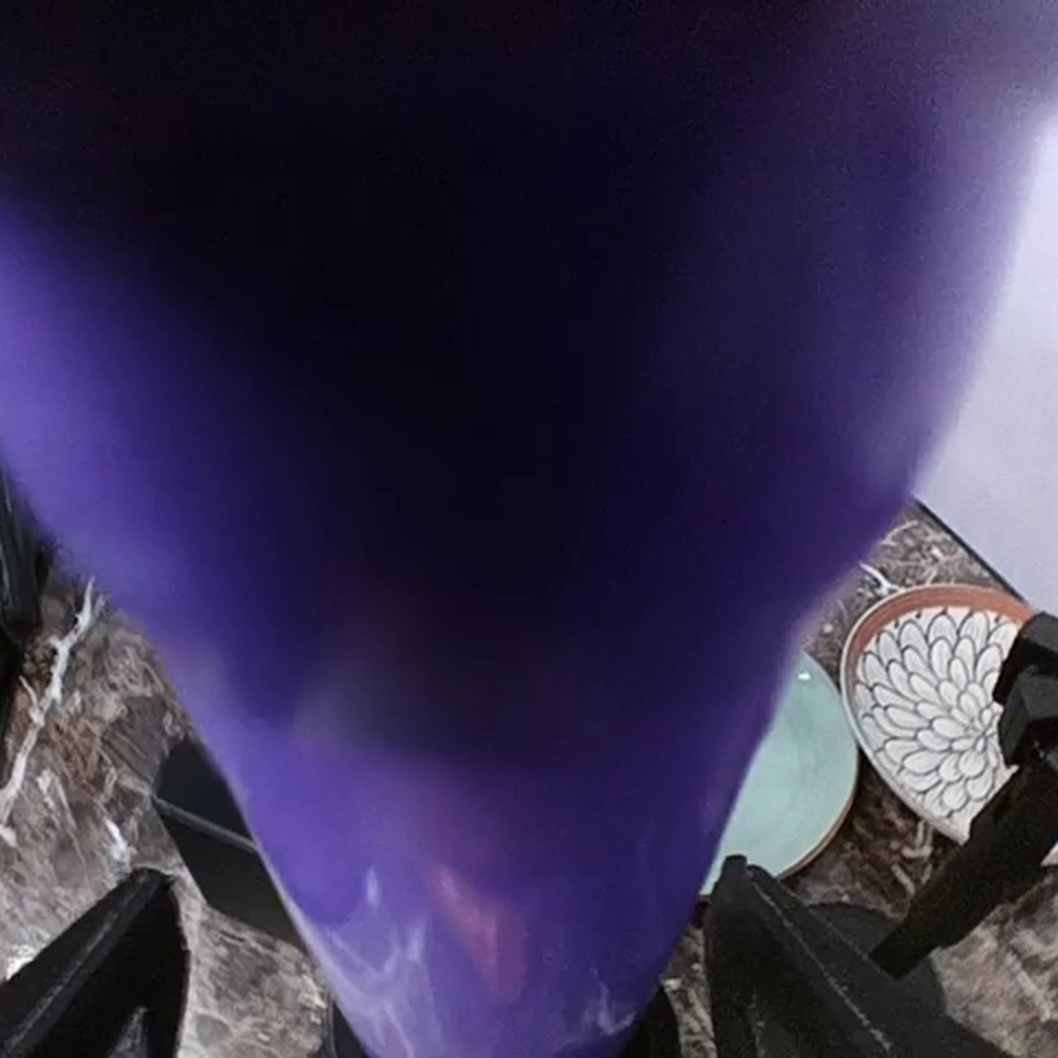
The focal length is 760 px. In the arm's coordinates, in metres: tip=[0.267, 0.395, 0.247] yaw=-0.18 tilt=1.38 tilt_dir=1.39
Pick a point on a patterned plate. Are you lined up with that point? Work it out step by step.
Patterned plate: at (922, 655)
Where the gripper would land if it went straight down: below the picture
Error right in the picture: about 0.291 m
Error up in the picture: about 0.236 m
Picture right, in the arm's axes = (cos(yaw), sin(yaw)) = (cos(-0.18), sin(-0.18)) = (0.984, -0.179)
Picture up, in the arm's axes = (-sin(yaw), cos(yaw)) = (0.179, 0.984)
Move = error right * picture right + error up * picture up = 0.291 * (0.984, -0.179) + 0.236 * (0.179, 0.984) = (0.329, 0.180) m
New position = tip + move = (0.267, 0.395) + (0.329, 0.180) = (0.596, 0.575) m
Distance to move = sqrt(0.329^2 + 0.180^2) = 0.375 m
Lined up (within 0.02 m)? 0.375 >= 0.02, so no
